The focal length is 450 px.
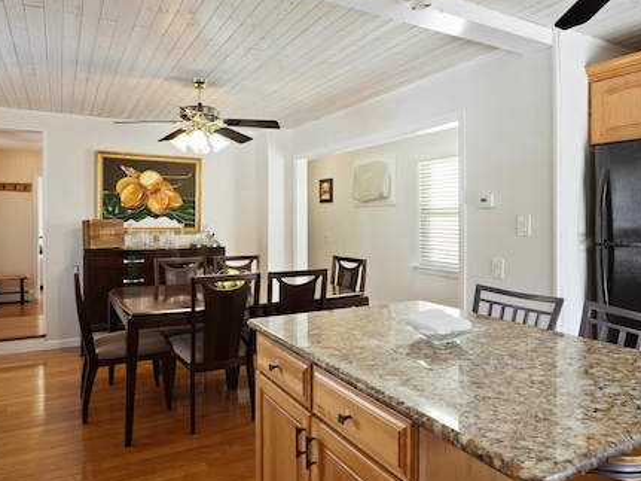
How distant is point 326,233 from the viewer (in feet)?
21.1

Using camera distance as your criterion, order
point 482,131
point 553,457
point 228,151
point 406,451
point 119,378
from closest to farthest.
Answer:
point 553,457 → point 406,451 → point 482,131 → point 119,378 → point 228,151

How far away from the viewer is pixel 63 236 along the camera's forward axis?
14.9ft

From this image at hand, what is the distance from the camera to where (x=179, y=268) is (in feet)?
13.6

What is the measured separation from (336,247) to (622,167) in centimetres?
394

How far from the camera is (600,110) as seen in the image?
2.73 metres

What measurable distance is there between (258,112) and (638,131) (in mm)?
3156

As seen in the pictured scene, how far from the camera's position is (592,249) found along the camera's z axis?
2848mm

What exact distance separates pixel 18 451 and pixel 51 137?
124 inches

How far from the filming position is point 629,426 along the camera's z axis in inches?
39.3

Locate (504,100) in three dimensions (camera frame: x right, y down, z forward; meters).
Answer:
(1.18, -0.91, 2.94)

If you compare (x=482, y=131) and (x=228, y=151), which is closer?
(x=482, y=131)

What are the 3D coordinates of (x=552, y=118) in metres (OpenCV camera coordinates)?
(1.34, -0.72, 2.68)

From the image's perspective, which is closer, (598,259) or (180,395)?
(598,259)

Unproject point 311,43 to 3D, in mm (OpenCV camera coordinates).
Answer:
(-60, -1225, 2723)

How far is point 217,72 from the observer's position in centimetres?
321

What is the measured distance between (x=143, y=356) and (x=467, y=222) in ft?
7.84

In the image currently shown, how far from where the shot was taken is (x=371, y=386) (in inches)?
47.0

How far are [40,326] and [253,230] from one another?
2.65 meters

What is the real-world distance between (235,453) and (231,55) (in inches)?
96.4

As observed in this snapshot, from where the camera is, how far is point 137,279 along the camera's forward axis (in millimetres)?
4432

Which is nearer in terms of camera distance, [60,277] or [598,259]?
[598,259]

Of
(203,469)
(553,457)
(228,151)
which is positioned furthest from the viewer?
(228,151)
